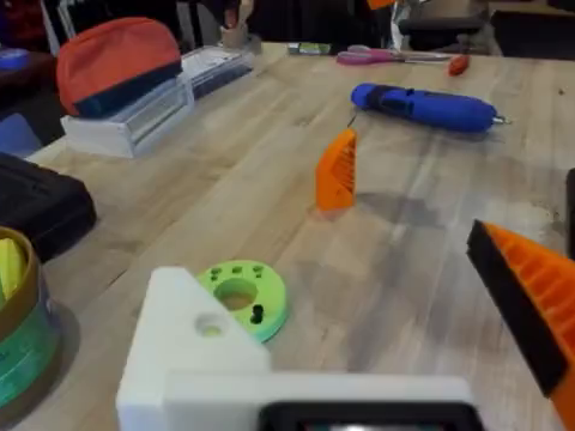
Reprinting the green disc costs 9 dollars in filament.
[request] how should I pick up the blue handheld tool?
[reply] by the body, away from the tip
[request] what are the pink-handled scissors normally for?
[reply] cutting paper, tape and similar
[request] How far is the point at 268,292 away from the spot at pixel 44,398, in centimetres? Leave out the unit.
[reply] 19.0
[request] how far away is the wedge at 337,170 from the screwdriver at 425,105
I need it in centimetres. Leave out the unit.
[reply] 22.9
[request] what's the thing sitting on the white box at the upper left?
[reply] a red and dark blue pouch
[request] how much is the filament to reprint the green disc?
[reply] It costs 9 dollars.
